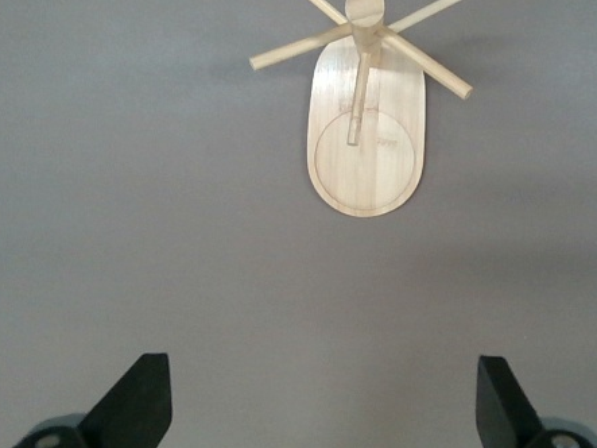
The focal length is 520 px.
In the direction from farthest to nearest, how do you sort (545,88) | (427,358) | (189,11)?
(427,358) → (189,11) → (545,88)

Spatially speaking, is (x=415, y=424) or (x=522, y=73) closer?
(x=522, y=73)

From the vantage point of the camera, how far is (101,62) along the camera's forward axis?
0.643 m

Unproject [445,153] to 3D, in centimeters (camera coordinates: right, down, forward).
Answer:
(17.5, -8.4, 60.4)

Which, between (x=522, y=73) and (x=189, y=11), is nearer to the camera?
(x=522, y=73)

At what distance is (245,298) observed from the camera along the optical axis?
0.680m

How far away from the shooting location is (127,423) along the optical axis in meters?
0.131

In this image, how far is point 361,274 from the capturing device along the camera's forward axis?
2.136 ft

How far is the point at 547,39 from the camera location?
1.840 ft

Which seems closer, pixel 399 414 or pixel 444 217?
pixel 444 217

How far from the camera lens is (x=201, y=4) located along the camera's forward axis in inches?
24.07

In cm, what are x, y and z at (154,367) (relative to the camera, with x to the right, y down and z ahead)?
(-3.8, 3.8, 14.7)

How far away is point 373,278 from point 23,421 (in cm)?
51.5

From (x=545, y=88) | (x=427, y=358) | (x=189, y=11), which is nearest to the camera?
(x=545, y=88)

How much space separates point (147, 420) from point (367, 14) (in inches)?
10.29

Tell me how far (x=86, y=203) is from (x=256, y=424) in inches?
14.18

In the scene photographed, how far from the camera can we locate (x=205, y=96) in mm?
634

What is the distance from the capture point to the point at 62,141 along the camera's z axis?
26.42 inches

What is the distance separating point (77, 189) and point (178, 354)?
0.245m

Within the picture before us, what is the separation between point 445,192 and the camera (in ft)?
2.014

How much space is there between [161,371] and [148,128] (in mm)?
544

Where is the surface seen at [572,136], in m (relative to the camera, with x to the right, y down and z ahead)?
(0.322, -0.102, 0.579)

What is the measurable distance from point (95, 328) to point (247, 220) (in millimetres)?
252
